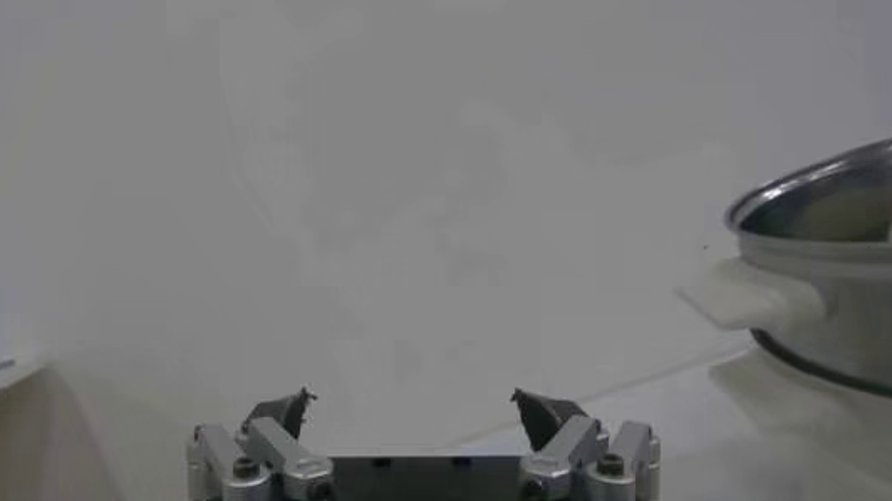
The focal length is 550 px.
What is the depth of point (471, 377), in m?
0.648
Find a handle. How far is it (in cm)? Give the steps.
Pixel: (746, 297)
Edges: (678, 292), (822, 297)
Apparent size = sqrt((822 - 678)^2 + (297 - 292)^2) = 144 px
True size: about 7.7 cm
Distance from the camera = focal length * true size / apparent size = 550 * 7.7 / 144 = 29.4 cm
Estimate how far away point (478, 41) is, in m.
0.570
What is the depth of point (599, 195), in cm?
60.5
